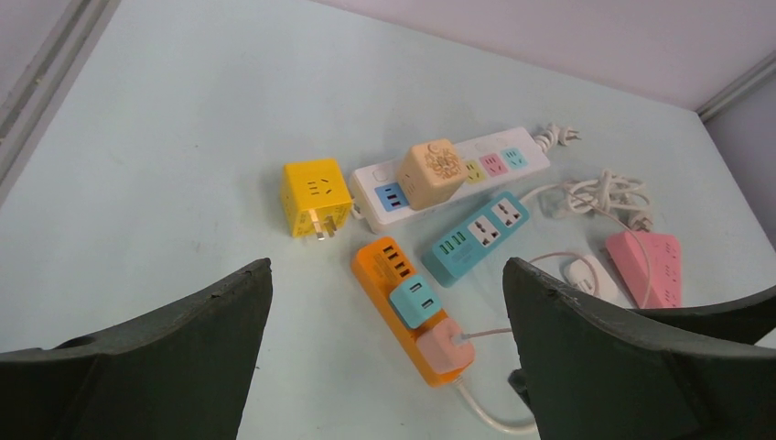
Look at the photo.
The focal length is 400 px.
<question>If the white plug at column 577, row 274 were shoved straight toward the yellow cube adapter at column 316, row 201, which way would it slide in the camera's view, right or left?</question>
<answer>left</answer>
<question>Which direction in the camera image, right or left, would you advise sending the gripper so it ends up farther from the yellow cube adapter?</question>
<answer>right</answer>
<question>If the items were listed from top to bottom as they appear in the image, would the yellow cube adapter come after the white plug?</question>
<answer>no</answer>
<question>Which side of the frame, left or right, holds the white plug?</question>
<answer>right</answer>
